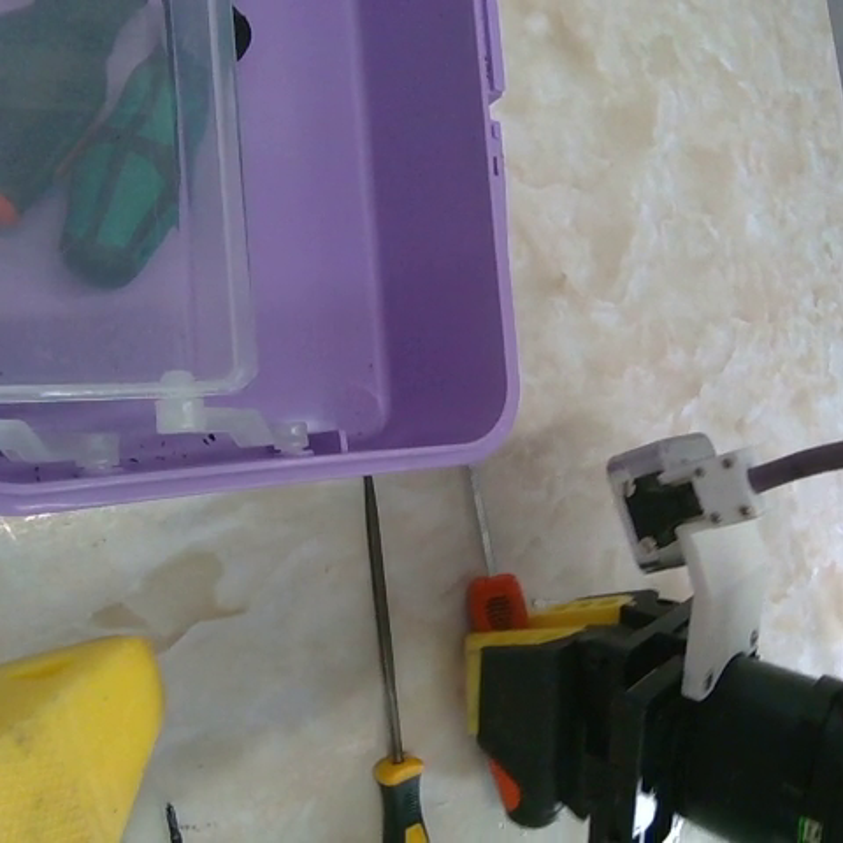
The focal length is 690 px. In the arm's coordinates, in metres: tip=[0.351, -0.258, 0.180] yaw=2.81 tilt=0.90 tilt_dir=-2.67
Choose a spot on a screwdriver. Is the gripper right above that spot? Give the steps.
Screwdriver: pixel (397, 773)
Where the gripper would land: (163, 592)
Gap right in the picture ~ 0.083 m
Gap up in the picture ~ -0.068 m
Picture right, in the arm's axes = (cos(yaw), sin(yaw)) = (cos(2.81), sin(2.81)) = (-0.946, 0.326)
Picture up, in the arm's axes = (-sin(yaw), cos(yaw)) = (-0.326, -0.946)
Move = gap right * picture right + gap up * picture up = 0.083 * (-0.946, 0.326) + (-0.068) * (-0.326, -0.946) = (-0.056, 0.091) m
Goal = tip + move = (0.351, -0.258) + (-0.056, 0.091) = (0.295, -0.167) m
Distance to move = sqrt((-0.056)**2 + 0.091**2) = 0.107 m
Lined up (within 0.02 m)? 0.107 >= 0.02, so no
